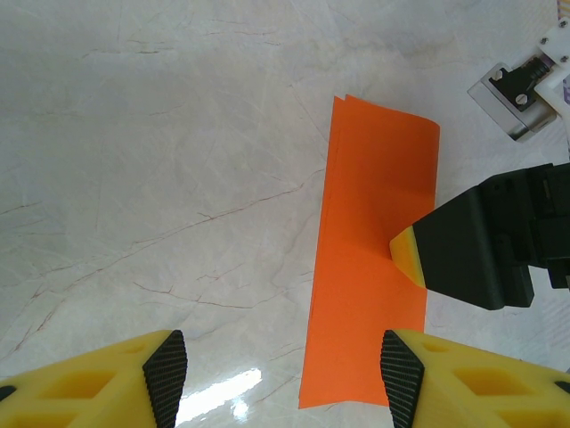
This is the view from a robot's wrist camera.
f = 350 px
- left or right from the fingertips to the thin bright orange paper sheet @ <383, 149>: Right.
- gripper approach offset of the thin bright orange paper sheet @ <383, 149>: 7.0 inches.
